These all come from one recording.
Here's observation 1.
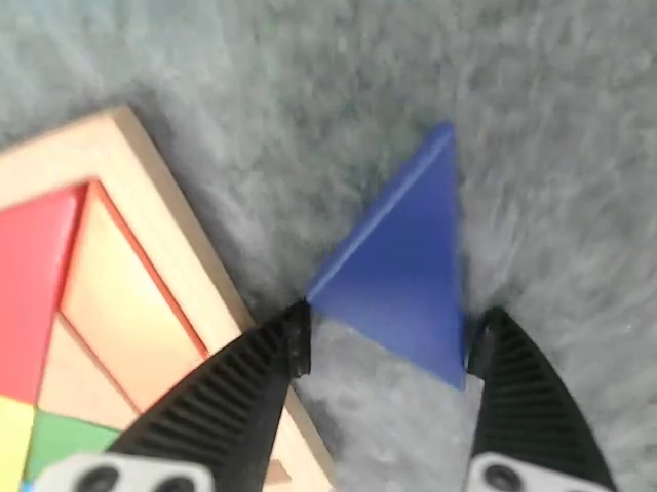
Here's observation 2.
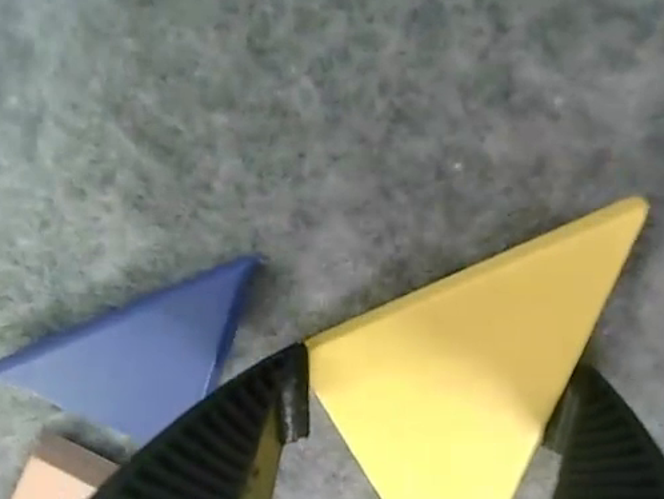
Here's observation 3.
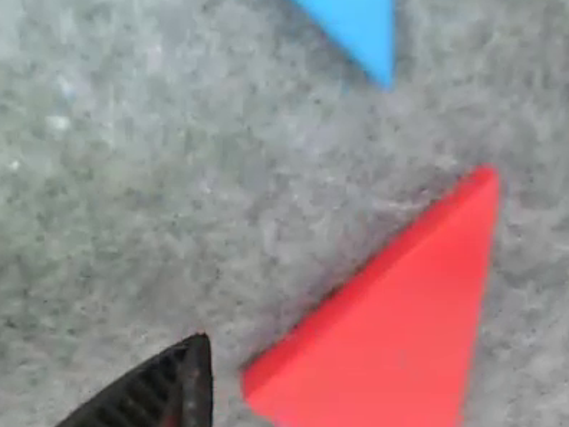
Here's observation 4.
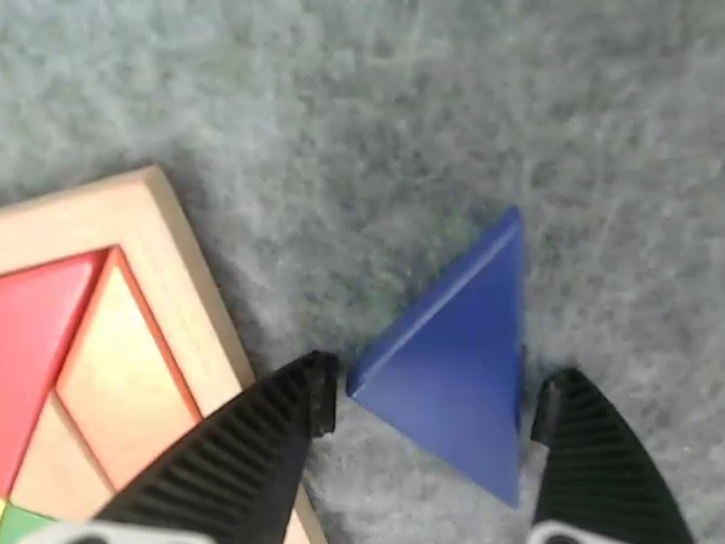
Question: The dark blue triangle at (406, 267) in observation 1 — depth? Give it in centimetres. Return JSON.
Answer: {"result_cm": 11.2}

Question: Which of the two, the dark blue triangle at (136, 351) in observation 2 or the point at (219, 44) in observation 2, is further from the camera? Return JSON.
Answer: {"result": "dark blue triangle at (136, 351) in observation 2"}

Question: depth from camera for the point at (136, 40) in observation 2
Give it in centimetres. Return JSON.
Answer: {"result_cm": 10.5}

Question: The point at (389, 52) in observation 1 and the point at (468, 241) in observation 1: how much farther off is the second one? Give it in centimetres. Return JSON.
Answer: {"result_cm": 2.1}

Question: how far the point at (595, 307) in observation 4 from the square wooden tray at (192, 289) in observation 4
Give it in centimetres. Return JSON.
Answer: {"result_cm": 8.9}

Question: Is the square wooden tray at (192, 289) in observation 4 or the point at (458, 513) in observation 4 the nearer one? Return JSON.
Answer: {"result": "square wooden tray at (192, 289) in observation 4"}

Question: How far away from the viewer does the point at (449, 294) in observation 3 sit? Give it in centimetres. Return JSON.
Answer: {"result_cm": 14.2}

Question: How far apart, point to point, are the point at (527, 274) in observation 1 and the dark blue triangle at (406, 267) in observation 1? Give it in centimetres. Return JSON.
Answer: {"result_cm": 3.2}

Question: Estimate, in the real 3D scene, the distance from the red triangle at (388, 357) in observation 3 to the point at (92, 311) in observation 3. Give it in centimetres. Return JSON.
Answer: {"result_cm": 6.6}

